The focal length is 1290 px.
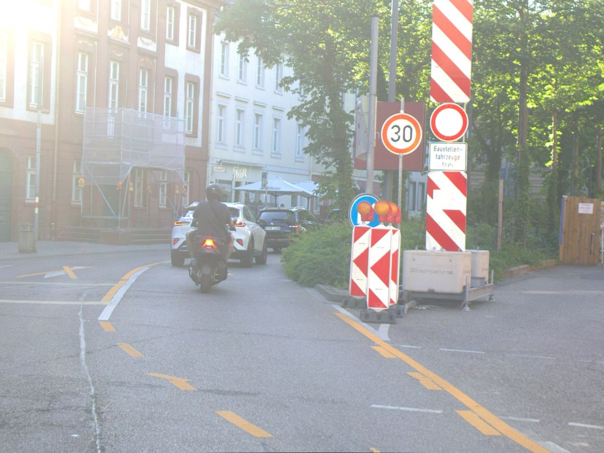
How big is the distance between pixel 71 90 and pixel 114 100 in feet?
9.97

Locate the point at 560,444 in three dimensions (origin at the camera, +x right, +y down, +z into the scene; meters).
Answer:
(1.62, 1.36, 8.12)

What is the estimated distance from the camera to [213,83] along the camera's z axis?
59650mm

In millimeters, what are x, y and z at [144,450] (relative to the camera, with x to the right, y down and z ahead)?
(-911, 1285, 7457)

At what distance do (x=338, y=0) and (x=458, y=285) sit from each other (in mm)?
15710

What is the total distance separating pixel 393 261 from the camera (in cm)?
1655

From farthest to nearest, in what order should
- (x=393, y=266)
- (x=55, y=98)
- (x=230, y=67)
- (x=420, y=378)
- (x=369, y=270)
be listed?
(x=230, y=67)
(x=55, y=98)
(x=369, y=270)
(x=393, y=266)
(x=420, y=378)

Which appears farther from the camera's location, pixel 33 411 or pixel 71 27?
pixel 71 27

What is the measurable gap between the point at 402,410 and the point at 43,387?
2.76 meters

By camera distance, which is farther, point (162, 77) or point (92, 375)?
point (162, 77)

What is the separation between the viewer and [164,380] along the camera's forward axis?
404 inches

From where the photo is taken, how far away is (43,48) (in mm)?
45734

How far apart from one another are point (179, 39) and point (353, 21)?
2349 centimetres

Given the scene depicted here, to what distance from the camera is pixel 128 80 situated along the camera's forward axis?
51.5 m

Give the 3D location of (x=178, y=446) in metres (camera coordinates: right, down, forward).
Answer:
(-0.72, 1.27, 7.53)

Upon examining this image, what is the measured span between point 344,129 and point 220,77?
25.4 m

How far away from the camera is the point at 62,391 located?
964 cm

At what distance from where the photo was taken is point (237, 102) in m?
62.5

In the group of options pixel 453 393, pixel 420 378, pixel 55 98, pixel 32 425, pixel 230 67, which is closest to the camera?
pixel 32 425

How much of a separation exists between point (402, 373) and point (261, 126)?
54.8 meters

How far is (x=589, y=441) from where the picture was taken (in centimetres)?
831

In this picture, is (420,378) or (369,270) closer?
(420,378)

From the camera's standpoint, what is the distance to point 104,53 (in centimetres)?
4916
